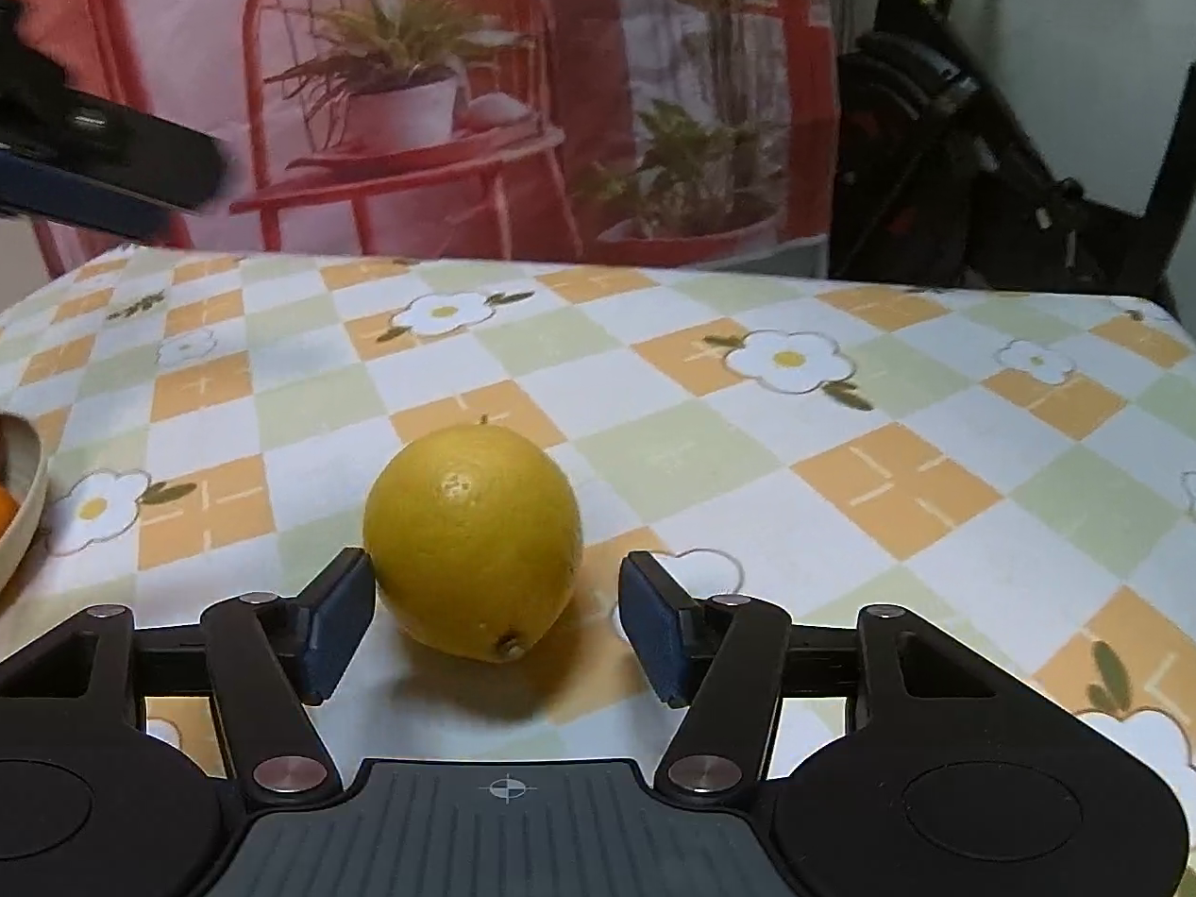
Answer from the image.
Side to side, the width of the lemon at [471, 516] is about 4.7 centimetres.
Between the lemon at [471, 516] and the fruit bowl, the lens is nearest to the lemon.
